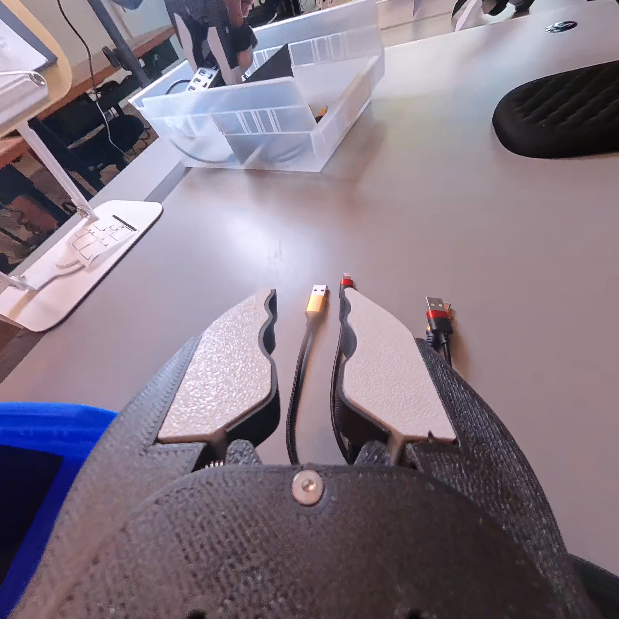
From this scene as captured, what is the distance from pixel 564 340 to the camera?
0.530 ft

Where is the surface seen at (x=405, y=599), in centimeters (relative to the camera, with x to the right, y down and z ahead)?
(1.4, 4.2, 3.8)

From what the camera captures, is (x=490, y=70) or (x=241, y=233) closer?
(x=241, y=233)

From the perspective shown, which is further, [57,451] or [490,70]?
[490,70]

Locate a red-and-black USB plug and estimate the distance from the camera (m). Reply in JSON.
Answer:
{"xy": [437, 315], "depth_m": 0.176}

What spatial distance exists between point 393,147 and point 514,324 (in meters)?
0.26

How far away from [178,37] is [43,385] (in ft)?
1.55

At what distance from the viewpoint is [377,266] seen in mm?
230

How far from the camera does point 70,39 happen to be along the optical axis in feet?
10.94

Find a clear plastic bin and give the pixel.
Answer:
[268, 110]

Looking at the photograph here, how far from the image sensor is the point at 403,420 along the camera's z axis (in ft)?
0.22

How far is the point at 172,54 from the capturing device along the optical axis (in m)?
1.63

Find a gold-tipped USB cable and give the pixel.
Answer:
(315, 303)

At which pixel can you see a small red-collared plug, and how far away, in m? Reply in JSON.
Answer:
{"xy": [347, 278], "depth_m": 0.221}

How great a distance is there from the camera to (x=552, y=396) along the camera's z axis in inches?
5.83

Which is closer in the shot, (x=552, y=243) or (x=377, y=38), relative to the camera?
(x=552, y=243)

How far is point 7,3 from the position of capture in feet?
0.88

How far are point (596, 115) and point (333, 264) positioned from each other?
10.41 inches

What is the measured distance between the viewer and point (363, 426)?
69mm

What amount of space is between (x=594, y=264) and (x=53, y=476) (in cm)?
42.6

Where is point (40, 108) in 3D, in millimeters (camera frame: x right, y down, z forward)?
(-294, -221, 285)
